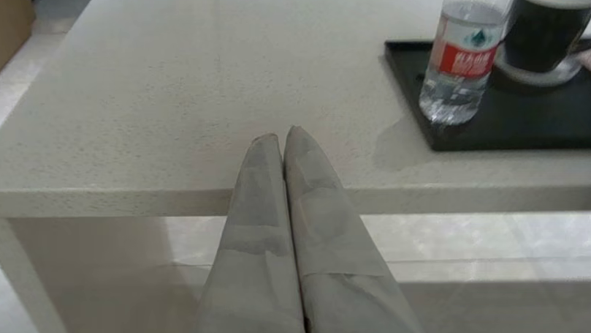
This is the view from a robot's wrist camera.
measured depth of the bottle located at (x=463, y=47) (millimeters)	511
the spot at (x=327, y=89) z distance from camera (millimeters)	634
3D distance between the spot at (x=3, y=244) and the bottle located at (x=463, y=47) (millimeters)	538
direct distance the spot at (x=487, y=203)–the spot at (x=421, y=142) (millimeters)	95
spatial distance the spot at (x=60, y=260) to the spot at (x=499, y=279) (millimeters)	1285
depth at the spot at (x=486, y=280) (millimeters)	1480
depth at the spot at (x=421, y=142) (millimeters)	550
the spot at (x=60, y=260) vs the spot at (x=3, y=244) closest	spot at (x=3, y=244)
